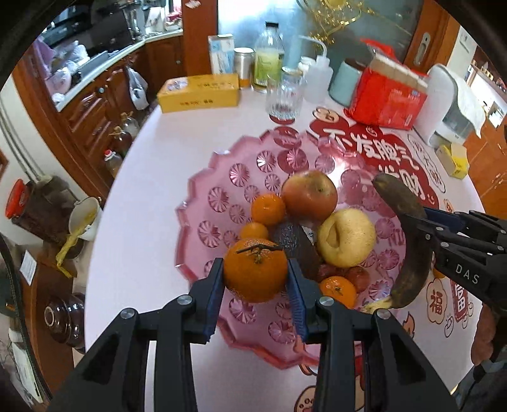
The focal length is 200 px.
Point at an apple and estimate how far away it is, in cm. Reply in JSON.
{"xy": [309, 193], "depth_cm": 20.9}
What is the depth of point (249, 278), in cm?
9.9
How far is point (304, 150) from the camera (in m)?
0.255
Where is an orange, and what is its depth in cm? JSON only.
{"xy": [254, 273], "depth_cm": 9.9}
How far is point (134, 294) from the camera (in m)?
0.198
